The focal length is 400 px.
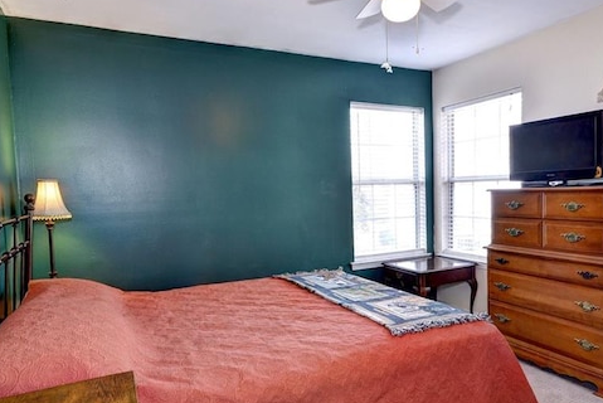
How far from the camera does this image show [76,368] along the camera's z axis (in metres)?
1.28

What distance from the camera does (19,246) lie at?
7.71ft

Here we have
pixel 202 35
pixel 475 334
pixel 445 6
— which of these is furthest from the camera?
pixel 202 35

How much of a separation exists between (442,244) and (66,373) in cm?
376

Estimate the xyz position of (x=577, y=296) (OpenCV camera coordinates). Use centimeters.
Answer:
(183, 63, 261)

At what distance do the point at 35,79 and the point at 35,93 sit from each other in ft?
0.32

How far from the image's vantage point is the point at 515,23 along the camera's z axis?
303 centimetres

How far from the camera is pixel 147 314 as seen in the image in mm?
2335

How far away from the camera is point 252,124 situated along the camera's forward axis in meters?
3.55

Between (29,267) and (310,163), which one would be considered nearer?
(29,267)

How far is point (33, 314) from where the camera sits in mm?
1610

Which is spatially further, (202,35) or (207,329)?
(202,35)

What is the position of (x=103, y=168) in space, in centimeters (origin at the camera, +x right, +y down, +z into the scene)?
(-148, -25, 308)

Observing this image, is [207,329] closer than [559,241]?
Yes

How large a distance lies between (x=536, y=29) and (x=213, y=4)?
2.56 meters

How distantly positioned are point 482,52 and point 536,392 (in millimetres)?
2879

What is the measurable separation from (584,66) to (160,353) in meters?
3.42

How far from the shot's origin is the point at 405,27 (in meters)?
3.10

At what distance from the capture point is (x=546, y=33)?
10.4 feet

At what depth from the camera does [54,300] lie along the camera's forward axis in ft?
6.01

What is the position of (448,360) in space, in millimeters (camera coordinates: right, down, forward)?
(648, 698, 1759)

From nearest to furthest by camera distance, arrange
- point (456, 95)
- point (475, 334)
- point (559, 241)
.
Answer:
1. point (475, 334)
2. point (559, 241)
3. point (456, 95)

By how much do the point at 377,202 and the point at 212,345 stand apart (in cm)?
268
